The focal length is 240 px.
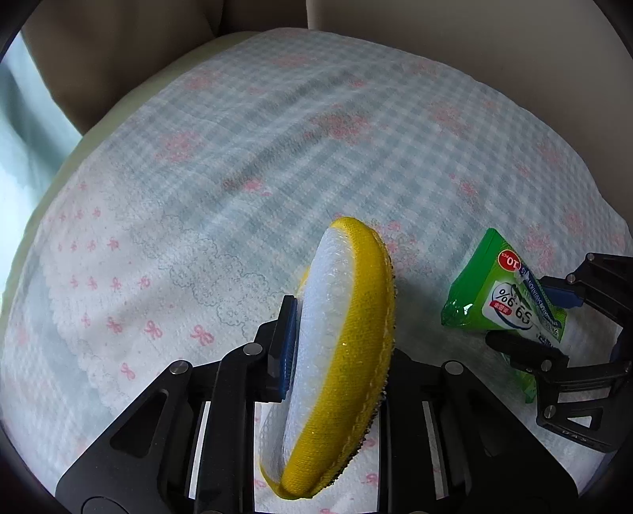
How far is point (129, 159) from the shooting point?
0.634 feet

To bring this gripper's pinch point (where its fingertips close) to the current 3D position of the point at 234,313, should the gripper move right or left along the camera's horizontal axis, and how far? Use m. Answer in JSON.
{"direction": "left", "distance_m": 0.052}

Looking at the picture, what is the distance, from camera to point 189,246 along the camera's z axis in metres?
0.157

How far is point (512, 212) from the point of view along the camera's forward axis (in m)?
0.163

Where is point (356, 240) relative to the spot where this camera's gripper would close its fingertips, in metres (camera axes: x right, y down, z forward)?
(0.014, -0.035, -0.046)

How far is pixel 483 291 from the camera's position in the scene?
0.115 m

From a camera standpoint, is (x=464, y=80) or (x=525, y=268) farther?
(x=464, y=80)

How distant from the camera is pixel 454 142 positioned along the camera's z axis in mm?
190

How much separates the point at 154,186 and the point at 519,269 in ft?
0.939

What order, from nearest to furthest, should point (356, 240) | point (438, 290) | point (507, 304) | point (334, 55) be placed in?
point (356, 240) < point (507, 304) < point (438, 290) < point (334, 55)

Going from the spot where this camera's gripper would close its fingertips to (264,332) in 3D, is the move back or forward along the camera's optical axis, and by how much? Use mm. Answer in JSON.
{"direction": "back", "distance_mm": 39}

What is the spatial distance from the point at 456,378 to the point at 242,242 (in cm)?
14.3

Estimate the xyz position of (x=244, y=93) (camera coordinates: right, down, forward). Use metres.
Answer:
(-0.078, -0.159, 0.219)

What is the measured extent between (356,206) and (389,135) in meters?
0.082

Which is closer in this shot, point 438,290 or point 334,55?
point 438,290

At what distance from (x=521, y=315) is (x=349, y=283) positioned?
11.4 cm

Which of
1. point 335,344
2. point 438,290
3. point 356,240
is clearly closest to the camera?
point 335,344

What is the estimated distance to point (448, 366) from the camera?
0.218 feet

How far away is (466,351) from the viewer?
0.127 meters

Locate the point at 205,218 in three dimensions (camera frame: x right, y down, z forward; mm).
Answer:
(-82, -17, 165)

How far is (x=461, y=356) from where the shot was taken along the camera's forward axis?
0.126m

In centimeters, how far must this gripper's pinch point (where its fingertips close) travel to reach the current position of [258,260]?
5.0

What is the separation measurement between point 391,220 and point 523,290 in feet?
0.333

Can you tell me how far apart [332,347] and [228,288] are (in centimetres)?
10.6

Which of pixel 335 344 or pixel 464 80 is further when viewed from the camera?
pixel 464 80

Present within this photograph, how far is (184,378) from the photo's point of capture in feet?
0.201

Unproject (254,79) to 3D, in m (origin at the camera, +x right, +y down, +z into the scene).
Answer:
(-0.071, -0.186, 0.229)
